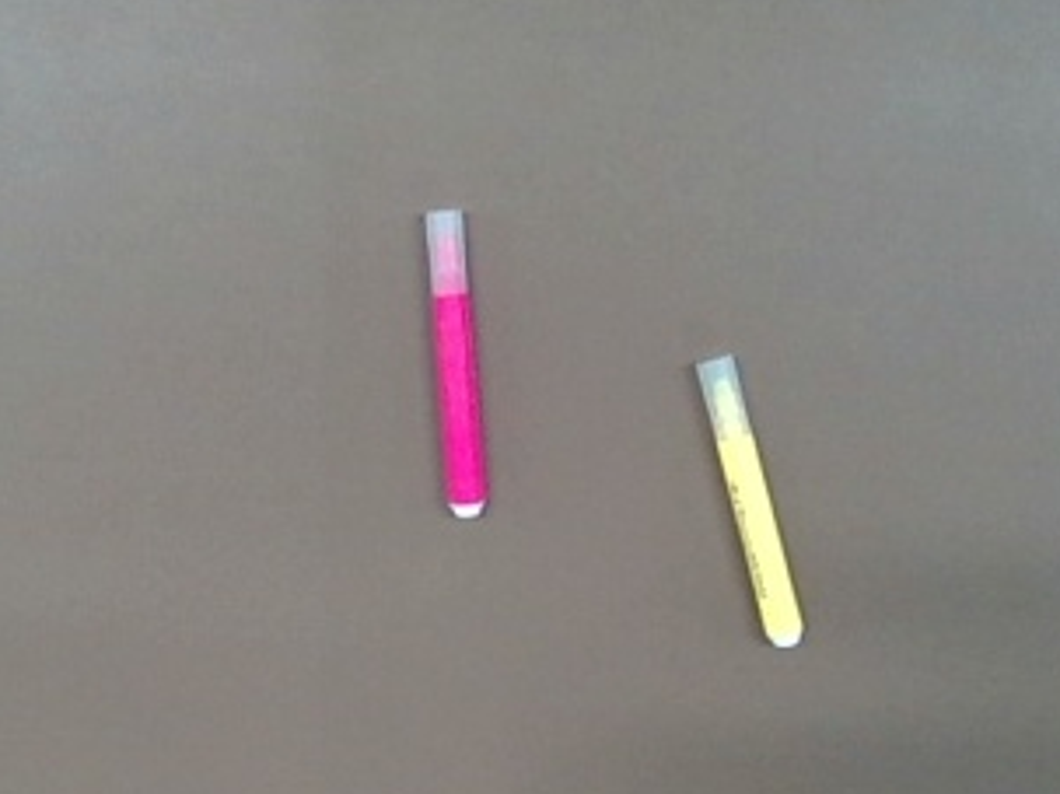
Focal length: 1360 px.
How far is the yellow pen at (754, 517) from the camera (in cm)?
60.4
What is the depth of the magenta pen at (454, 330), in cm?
58.3
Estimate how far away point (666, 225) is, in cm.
57.0
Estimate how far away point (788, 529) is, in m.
0.593
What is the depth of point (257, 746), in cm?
63.8
